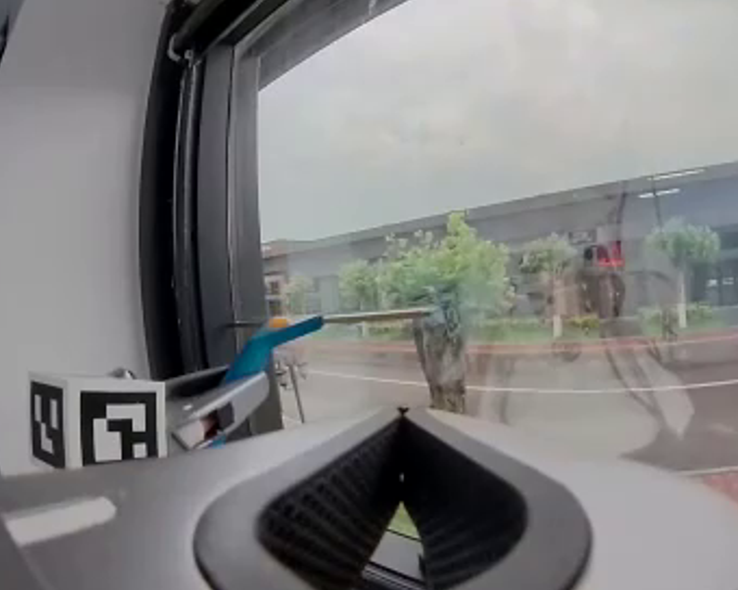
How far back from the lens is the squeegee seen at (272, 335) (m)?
0.343 meters

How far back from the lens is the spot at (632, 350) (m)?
0.214 meters

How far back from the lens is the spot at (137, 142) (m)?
0.445 meters

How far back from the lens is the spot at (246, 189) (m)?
0.502 meters

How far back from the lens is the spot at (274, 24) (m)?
0.421 meters

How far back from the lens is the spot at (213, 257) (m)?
0.479 meters

